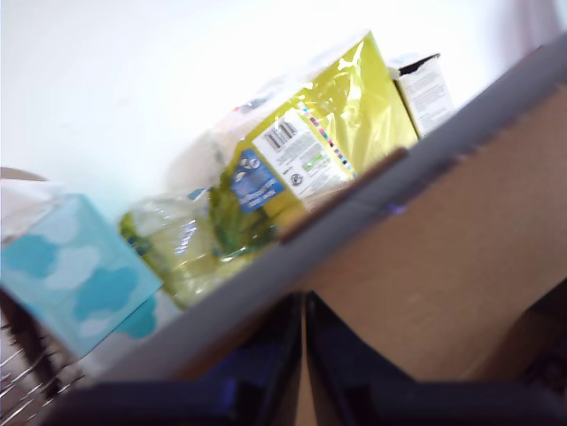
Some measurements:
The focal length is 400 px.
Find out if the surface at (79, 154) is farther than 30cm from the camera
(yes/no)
yes
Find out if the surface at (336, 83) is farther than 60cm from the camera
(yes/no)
no
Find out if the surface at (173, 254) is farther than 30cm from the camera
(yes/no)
yes
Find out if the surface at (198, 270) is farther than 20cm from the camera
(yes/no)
yes
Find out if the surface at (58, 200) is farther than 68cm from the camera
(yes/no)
no
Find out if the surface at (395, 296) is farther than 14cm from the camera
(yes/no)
yes
